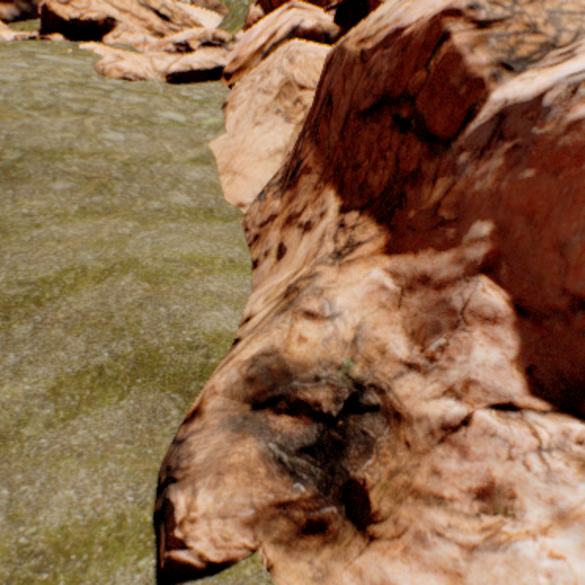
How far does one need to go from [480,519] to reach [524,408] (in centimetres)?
144

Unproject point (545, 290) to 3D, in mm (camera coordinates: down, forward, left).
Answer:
(1, 6362, -3262)

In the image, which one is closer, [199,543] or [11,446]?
[199,543]

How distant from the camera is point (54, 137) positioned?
1656 cm

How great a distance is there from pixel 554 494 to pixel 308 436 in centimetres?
352

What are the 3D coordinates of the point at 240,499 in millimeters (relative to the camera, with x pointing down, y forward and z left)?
(3053, 7163, 746)

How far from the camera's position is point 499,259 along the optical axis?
267 inches

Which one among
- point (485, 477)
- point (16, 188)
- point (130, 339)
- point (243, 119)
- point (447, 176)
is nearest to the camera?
point (485, 477)

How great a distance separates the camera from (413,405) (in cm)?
685

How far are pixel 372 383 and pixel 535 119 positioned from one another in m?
4.24

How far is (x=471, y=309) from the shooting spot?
6780 millimetres

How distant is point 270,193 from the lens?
45.6 ft

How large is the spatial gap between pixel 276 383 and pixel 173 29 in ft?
94.9

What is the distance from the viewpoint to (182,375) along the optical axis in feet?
31.0

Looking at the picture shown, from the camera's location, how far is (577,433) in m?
5.39

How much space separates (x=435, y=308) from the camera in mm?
7284

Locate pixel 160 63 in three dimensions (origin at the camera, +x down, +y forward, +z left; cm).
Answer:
(-1058, 2468, 610)

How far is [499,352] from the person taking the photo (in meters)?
6.41

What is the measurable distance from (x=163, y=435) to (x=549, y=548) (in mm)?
6245

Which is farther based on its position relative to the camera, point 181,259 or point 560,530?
point 181,259

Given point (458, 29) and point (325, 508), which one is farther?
point (458, 29)

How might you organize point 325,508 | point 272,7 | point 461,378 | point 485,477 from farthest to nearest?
point 272,7, point 325,508, point 461,378, point 485,477

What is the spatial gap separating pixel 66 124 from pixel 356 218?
1243 cm
